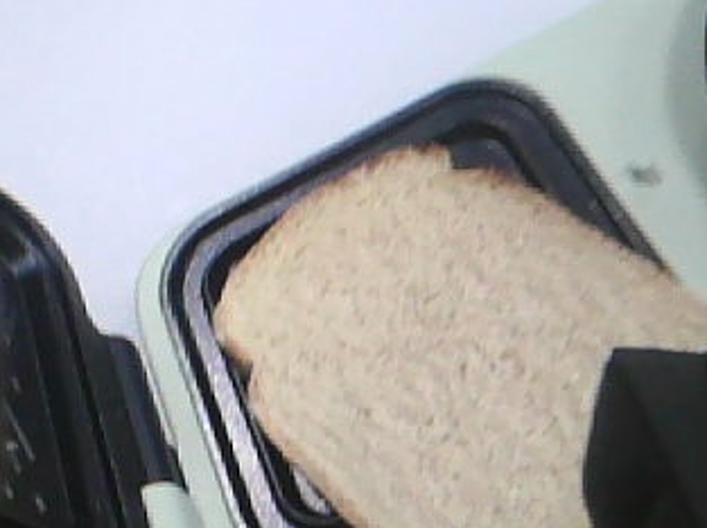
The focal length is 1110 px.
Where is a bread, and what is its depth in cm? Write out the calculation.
Position in the image: (428, 321)
Edges: (337, 509), (571, 217)
Size in the image = √((571 - 337)² + (509 - 217)²) = 374 px
True size ≈ 10.1 cm
Distance from the camera = focal length × true size / size in the image = 1110 × 10.1 / 374 = 30.0 cm
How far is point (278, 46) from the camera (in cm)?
48.0
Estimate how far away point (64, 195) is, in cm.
47.3
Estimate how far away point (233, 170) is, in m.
0.446
